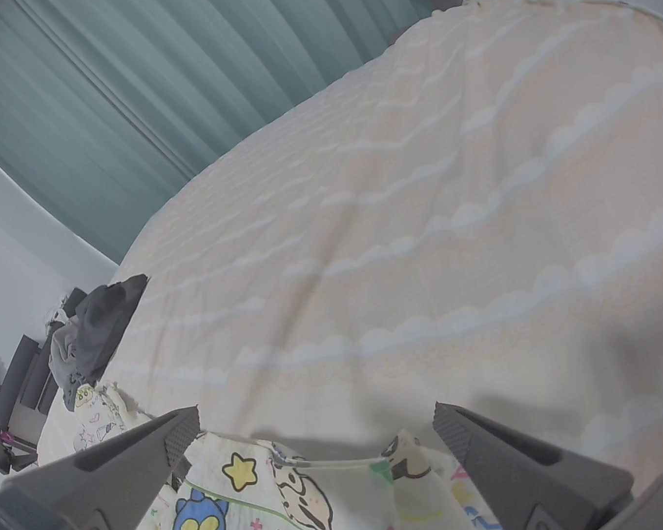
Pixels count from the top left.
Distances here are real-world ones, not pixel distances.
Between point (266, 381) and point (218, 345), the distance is 9 centimetres.
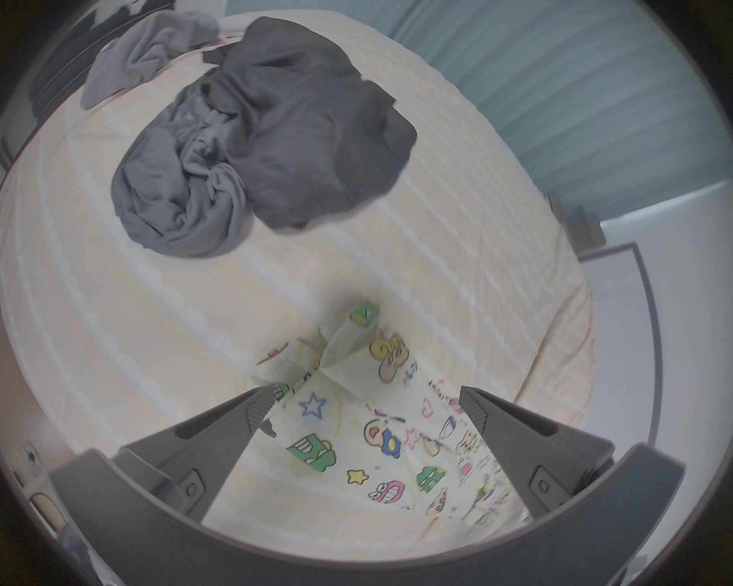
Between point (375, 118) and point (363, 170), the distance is 8 centimetres.
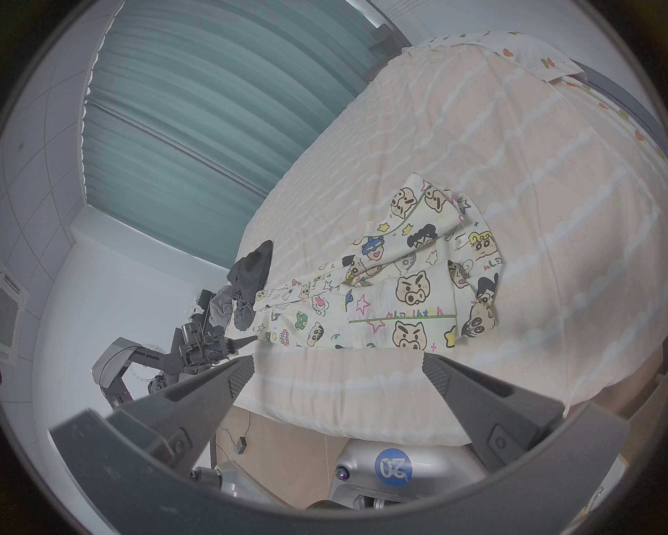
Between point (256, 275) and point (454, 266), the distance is 66 centimetres.
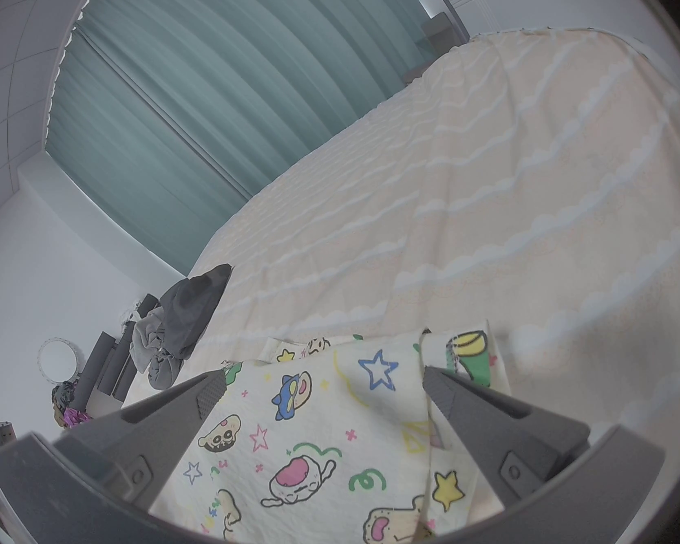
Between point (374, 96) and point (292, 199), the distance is 101 centimetres.
